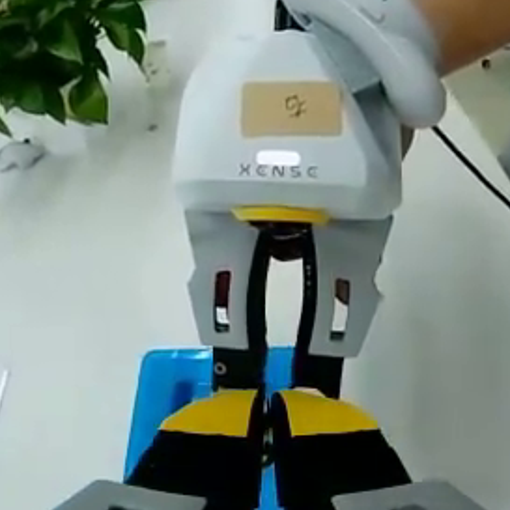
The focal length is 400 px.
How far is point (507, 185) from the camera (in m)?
0.399
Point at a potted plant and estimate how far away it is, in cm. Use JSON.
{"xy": [36, 62], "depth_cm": 45.2}
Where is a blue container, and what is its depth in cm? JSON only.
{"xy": [176, 374], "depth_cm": 29.3}
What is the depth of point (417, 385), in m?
0.273
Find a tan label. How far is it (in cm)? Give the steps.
Position in the image: (288, 107)
Edge pixels: (241, 110), (340, 108)
Apparent size = √((340 − 241)² + (110 − 108)²) = 99 px
True size ≈ 2.5 cm
Distance from the camera = focal length × true size ÷ apparent size = 400 × 2.5 ÷ 99 = 10.1 cm
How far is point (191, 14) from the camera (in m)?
1.135
